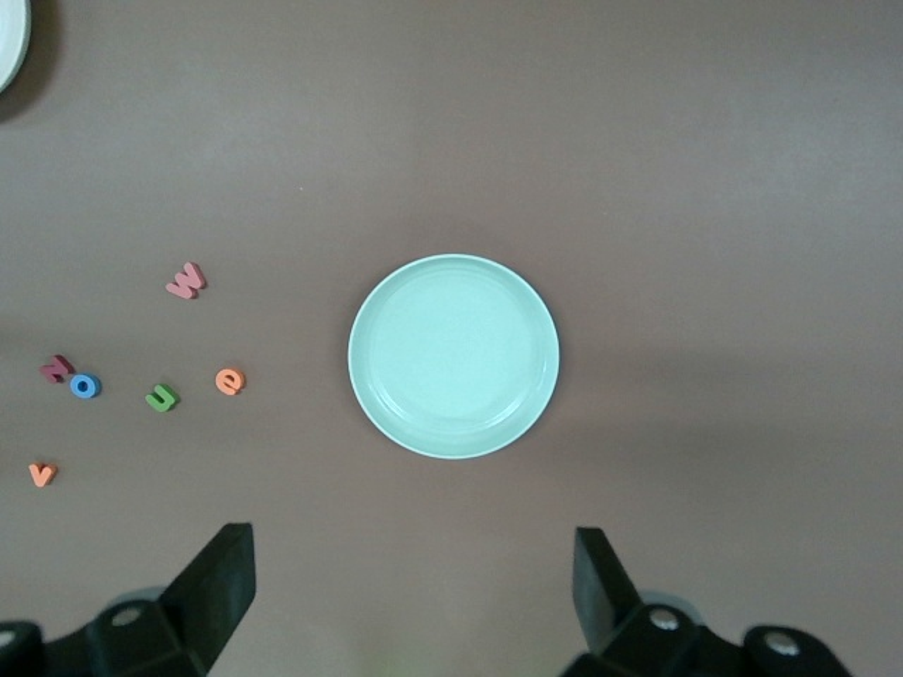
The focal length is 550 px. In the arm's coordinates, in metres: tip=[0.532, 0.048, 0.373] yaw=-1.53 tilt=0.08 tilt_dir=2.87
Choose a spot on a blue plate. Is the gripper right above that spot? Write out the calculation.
Blue plate: at (453, 346)
Where the gripper would land: (448, 331)
Error right in the image ≈ 0.004 m
Error up in the image ≈ -0.015 m
Image right, in the arm's axes = (cos(yaw), sin(yaw)) = (cos(-1.53), sin(-1.53)) = (0.041, -0.999)
Image up, in the arm's axes = (-sin(yaw), cos(yaw)) = (0.999, 0.041)
Move = error right · image right + error up · image up = 0.004 · (0.041, -0.999) + (-0.015) · (0.999, 0.041) = (-0.015, -0.005) m
New position = tip + move = (0.532, 0.048) + (-0.015, -0.005) = (0.517, 0.043) m
Distance to move = √((-0.015)² + (-0.005)²) = 0.016 m
Lined up (within 0.02 m)? 0.016 < 0.02, so yes
